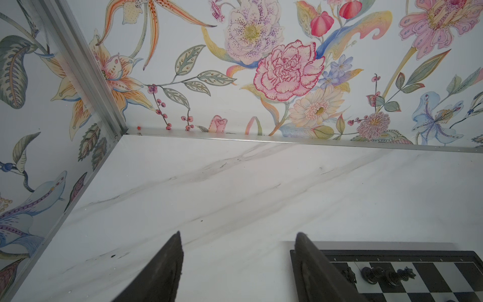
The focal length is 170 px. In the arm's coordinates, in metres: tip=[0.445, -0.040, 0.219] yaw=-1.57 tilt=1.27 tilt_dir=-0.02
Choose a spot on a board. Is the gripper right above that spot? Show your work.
Board: at (431, 285)
Spot straight below the gripper: (227, 300)
Gap right in the picture ≈ 0.300 m
Gap up in the picture ≈ 0.012 m
Picture right, in the arm's axes = (cos(yaw), sin(yaw)) = (cos(-1.57), sin(-1.57)) = (0.001, -1.000)
Picture up, in the arm's axes = (-sin(yaw), cos(yaw)) = (1.000, 0.001)
Move = gap right * picture right + gap up * picture up = 0.300 * (0.001, -1.000) + 0.012 * (1.000, 0.001) = (0.012, -0.300) m
Target = tip + move = (0.445, -0.040) + (0.012, -0.300) = (0.457, -0.340) m
Length of the move = sqrt(0.012^2 + (-0.300)^2) = 0.300 m
Lined up (within 0.02 m)? 0.300 >= 0.02, so no
